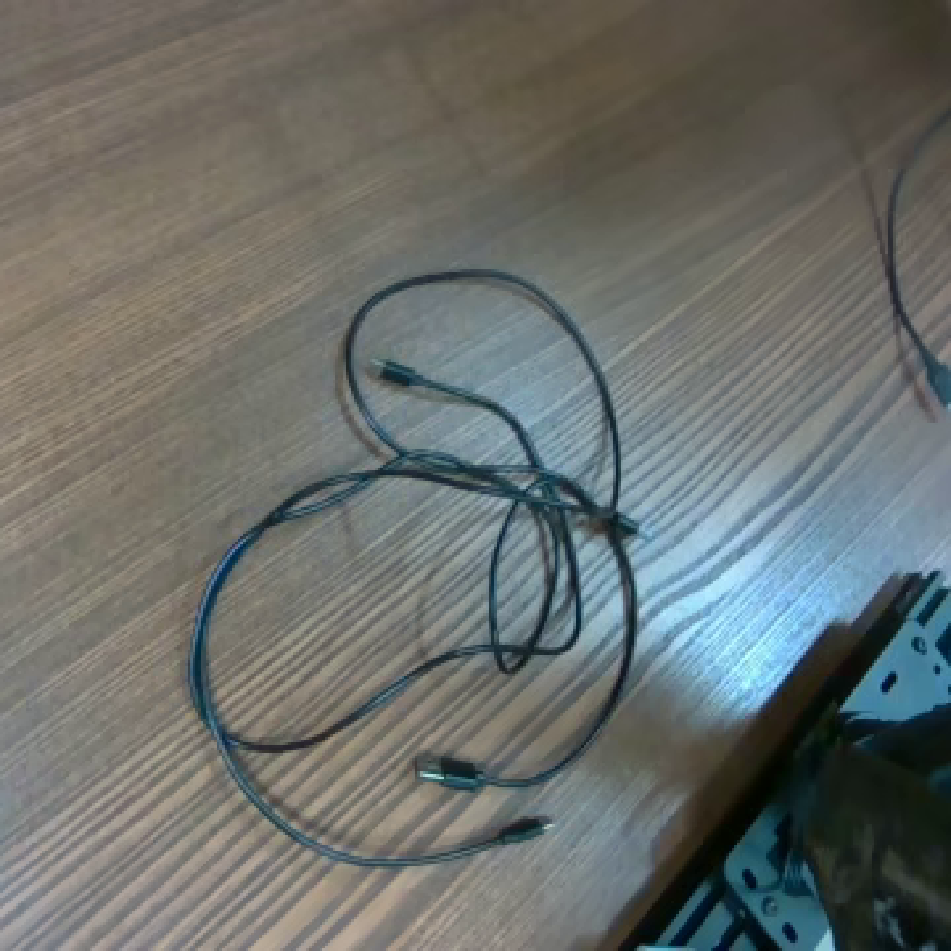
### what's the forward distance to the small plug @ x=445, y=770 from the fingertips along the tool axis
Approximately 23.3 cm.

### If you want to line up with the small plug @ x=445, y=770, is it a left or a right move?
I'm going with right.

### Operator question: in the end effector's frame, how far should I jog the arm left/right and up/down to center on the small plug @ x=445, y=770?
Move the gripper 1.7 cm to the right and 23.2 cm down.

